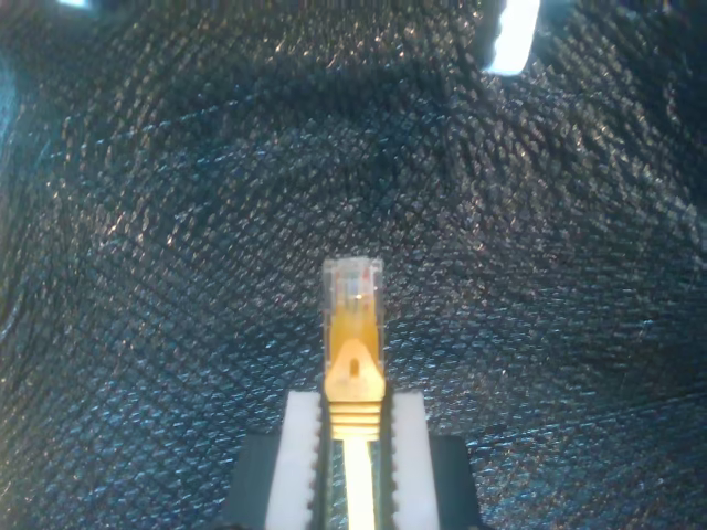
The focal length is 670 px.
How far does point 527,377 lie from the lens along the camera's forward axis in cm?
41.9

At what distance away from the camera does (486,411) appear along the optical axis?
413 mm

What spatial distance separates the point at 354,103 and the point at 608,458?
0.906ft

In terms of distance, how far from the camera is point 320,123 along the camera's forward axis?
17.80 inches

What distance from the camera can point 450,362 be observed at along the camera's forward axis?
421mm

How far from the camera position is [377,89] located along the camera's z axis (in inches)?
17.99

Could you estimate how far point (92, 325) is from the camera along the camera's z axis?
16.83 inches

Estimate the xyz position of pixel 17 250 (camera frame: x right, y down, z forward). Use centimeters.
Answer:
(-22.3, -0.8, 43.8)

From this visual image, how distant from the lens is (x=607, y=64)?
1.523 feet

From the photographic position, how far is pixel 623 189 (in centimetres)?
44.7

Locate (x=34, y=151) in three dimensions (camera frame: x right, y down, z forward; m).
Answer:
(-0.216, -0.073, 0.449)

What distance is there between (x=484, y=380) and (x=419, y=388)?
0.134 ft

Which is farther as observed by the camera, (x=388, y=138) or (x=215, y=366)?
(x=388, y=138)

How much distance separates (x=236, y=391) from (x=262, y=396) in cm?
1.6

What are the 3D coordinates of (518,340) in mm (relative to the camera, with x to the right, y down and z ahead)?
(99, 50, 425)

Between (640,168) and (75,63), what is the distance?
386 millimetres

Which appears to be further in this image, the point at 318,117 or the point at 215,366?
the point at 318,117

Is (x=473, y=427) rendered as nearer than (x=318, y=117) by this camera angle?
Yes

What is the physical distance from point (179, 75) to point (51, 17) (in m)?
0.102

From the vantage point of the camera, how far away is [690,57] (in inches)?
18.46

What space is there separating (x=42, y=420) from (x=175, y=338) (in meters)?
0.092
